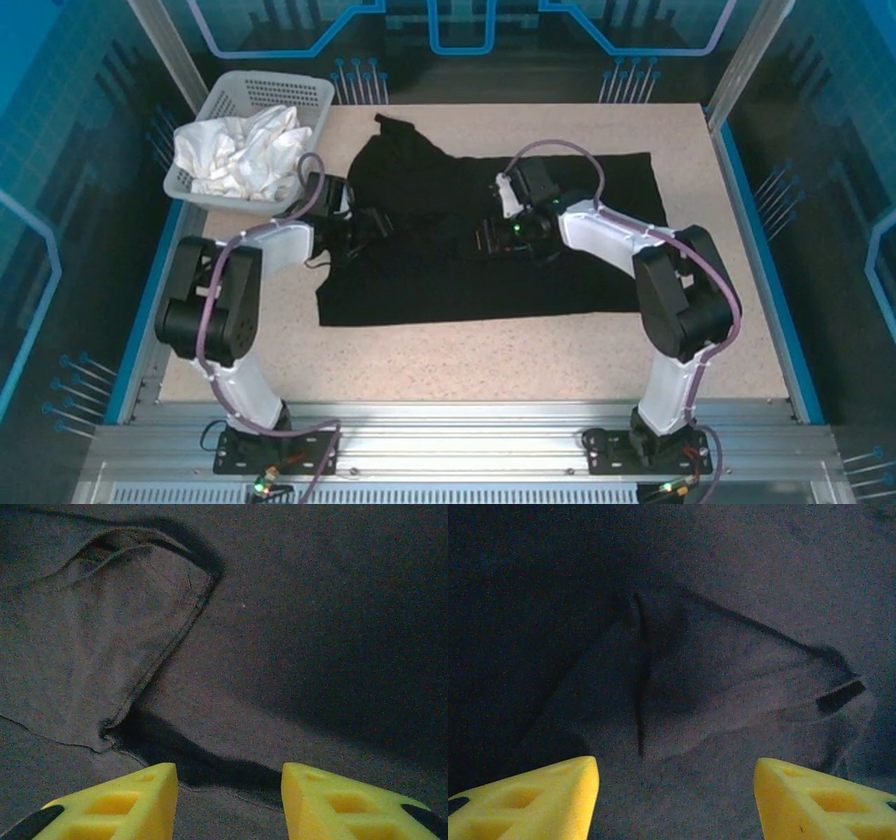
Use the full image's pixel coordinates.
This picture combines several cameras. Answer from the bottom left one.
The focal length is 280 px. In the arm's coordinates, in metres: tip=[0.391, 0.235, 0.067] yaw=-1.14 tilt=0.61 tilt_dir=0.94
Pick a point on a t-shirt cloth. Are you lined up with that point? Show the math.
T-shirt cloth: pixel (322, 637)
Spot straight below the gripper: (261, 746)
Gap right in the picture ≈ 0.032 m
Gap up in the picture ≈ 0.055 m
Picture right, in the arm's axes = (cos(yaw), sin(yaw)) = (cos(-1.14), sin(-1.14)) = (0.418, -0.909)
Picture up, in the arm's axes = (-sin(yaw), cos(yaw)) = (0.909, 0.418)
Move = gap right × picture right + gap up × picture up = 0.032 × (0.418, -0.909) + 0.055 × (0.909, 0.418) = (0.063, -0.006) m
Goal = tip + move = (0.391, 0.235) + (0.063, -0.006) = (0.454, 0.229) m
Length of the move = √(0.063² + (-0.006)²) = 0.063 m
Lined up (within 0.02 m)? 0.063 ≥ 0.02, so no
